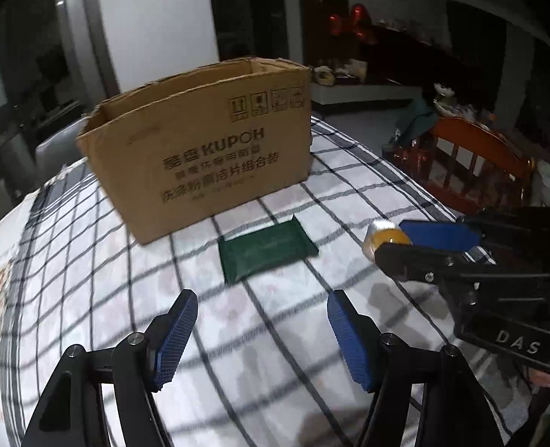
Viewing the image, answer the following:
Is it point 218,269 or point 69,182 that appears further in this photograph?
point 69,182

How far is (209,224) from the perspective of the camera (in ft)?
0.852

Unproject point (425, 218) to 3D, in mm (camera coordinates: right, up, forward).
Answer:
(192, 8, 251)

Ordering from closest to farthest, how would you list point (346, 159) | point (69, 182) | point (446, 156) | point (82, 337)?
point (82, 337)
point (346, 159)
point (69, 182)
point (446, 156)

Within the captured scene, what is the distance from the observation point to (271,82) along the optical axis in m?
0.187

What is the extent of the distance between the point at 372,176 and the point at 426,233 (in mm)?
204

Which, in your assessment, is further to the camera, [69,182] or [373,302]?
[69,182]

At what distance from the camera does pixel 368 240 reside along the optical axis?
5.47 inches

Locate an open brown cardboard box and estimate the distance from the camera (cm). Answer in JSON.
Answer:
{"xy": [204, 147], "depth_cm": 20.1}

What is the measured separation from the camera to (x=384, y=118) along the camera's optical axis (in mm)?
2250

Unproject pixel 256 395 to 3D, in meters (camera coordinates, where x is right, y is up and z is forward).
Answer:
(-0.012, -0.128, 0.138)

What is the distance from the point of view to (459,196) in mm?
422

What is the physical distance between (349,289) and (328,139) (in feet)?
0.924

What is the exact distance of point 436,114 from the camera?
37.7 cm

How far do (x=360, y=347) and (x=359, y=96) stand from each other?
2667 mm

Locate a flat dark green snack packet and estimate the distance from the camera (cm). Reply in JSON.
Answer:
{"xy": [267, 250], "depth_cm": 22.0}

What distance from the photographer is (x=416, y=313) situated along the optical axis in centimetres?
17.3

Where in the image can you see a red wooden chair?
(472, 162)

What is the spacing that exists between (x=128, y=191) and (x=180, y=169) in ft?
0.180

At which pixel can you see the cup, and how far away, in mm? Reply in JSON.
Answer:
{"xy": [385, 237], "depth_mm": 132}

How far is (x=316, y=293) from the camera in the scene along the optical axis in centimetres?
19.7
